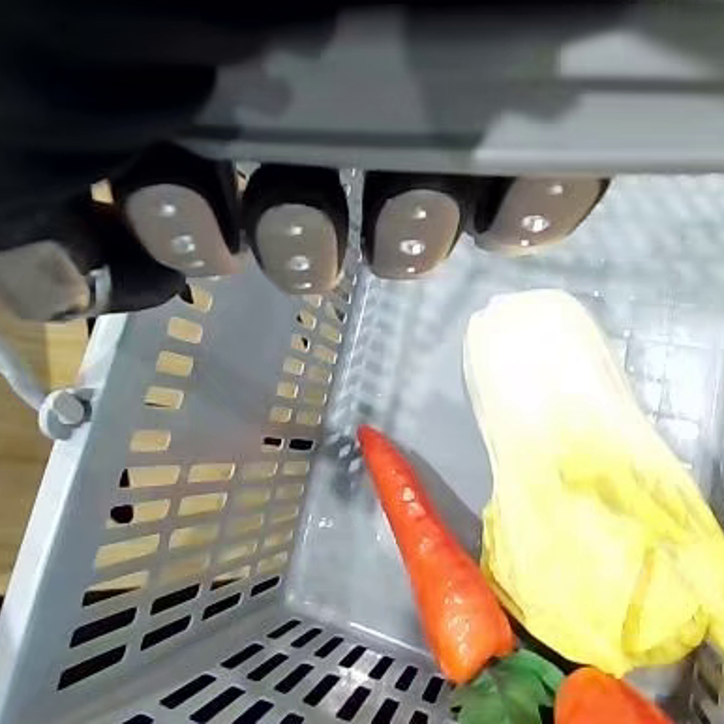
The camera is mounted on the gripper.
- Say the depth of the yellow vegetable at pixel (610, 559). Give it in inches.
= 8.9
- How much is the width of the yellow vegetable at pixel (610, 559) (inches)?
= 3.8
